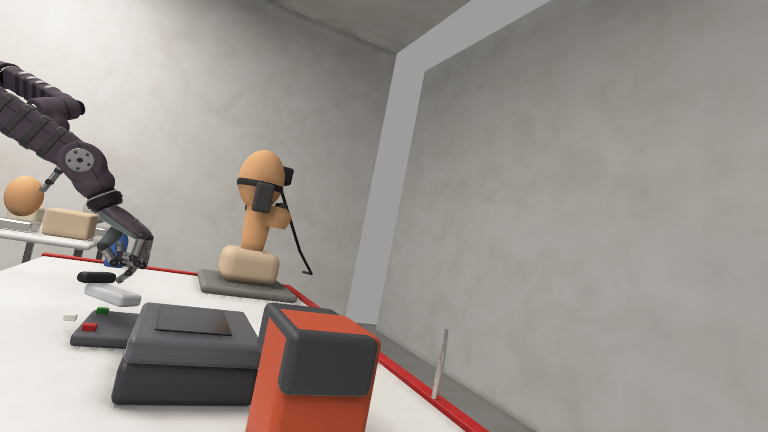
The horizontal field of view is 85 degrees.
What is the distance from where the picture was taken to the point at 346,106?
16.180 ft

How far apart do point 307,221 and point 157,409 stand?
4.191m

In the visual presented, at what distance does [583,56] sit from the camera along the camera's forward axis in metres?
3.190

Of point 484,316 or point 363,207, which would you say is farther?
point 363,207

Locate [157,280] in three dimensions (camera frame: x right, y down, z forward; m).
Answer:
(-0.863, 0.246, 1.608)

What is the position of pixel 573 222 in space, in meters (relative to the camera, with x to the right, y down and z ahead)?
(1.332, 0.046, 2.966)

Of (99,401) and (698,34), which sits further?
(698,34)

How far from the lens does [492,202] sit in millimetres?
3791

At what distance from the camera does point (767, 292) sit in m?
1.934

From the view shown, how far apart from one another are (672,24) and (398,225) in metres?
3.415

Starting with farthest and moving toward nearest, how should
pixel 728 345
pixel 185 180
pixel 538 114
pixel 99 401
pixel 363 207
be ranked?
pixel 363 207 > pixel 185 180 > pixel 538 114 > pixel 728 345 > pixel 99 401

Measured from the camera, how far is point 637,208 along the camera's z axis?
2.569 meters

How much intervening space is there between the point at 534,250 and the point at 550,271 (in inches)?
9.05

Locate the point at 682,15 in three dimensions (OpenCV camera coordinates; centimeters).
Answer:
(181.2, -121.7, 256.2)

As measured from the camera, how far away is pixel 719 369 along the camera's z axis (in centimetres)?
203.8

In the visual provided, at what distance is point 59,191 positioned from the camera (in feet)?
12.405

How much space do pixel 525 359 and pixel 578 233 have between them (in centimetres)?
100.0

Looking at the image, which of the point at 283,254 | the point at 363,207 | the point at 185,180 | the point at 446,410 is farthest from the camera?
the point at 363,207

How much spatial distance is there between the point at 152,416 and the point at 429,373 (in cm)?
350.1

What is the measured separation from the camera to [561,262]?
9.806ft

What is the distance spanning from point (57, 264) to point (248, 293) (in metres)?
0.696

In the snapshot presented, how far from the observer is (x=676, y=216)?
2.357 meters

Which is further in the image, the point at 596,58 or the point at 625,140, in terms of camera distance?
the point at 596,58
